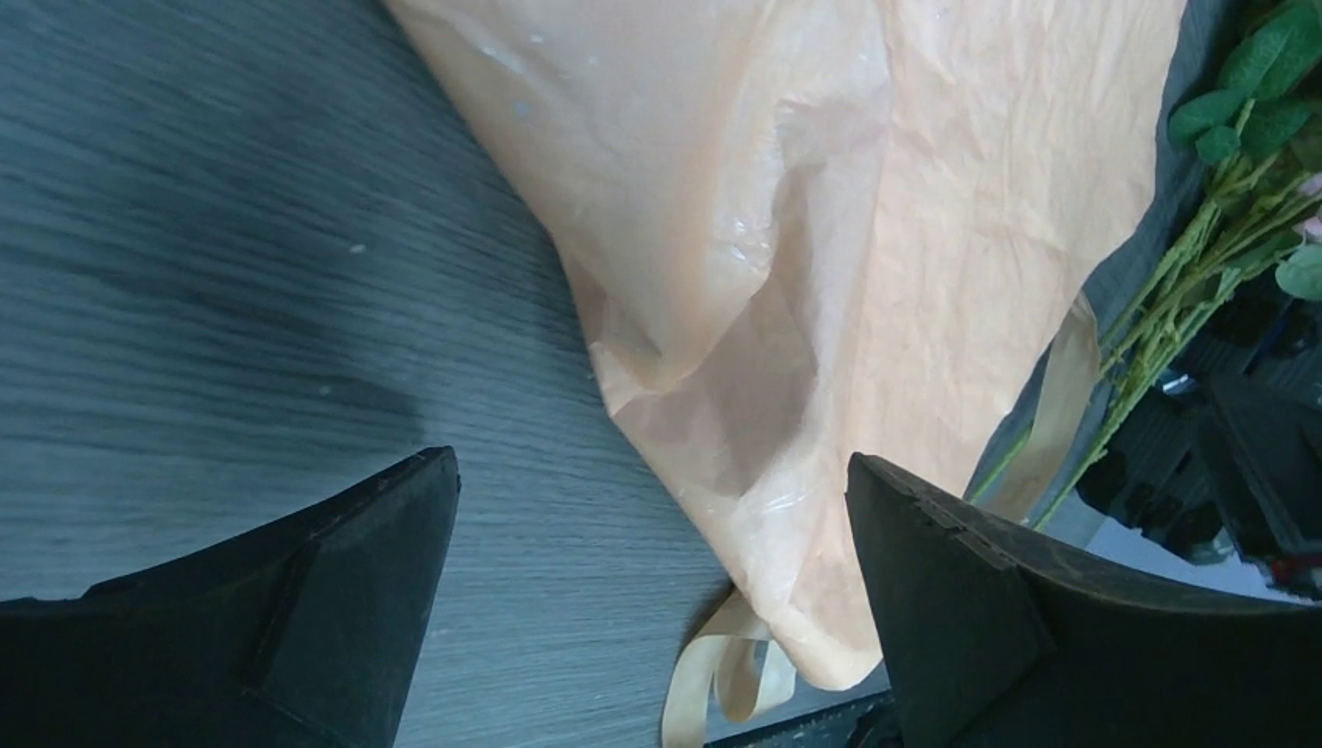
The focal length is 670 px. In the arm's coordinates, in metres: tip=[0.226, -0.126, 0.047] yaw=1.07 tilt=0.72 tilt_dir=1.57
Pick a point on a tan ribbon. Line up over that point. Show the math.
Tan ribbon: pixel (717, 666)
Where the gripper would land: (620, 436)
Error right in the image ≈ 0.066 m
Error up in the image ≈ -0.174 m
Image right, in the arm's axes = (cos(yaw), sin(yaw)) = (cos(1.07), sin(1.07)) = (0.480, 0.877)
Image up, in the arm's axes = (-sin(yaw), cos(yaw)) = (-0.877, 0.480)
Move = error right * image right + error up * image up = 0.066 * (0.480, 0.877) + (-0.174) * (-0.877, 0.480) = (0.184, -0.026) m
Target = tip + move = (0.226, -0.126) + (0.184, -0.026) = (0.410, -0.152) m
Distance to move = sqrt(0.184^2 + (-0.026)^2) = 0.186 m
Lined up to begin with (within 0.02 m)? 0.186 >= 0.02, so no
